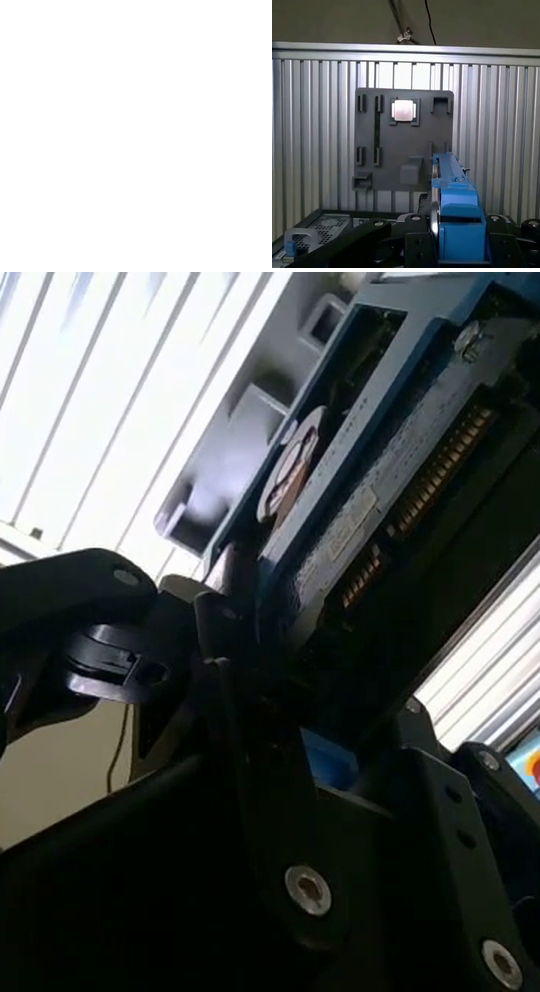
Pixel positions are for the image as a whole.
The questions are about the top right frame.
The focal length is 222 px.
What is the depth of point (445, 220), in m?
0.112
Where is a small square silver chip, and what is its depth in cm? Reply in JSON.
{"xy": [404, 110], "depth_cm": 44.6}
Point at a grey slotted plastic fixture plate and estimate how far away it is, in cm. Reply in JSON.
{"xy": [404, 139], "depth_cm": 46.1}
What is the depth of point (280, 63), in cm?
46.1
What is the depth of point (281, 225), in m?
0.472
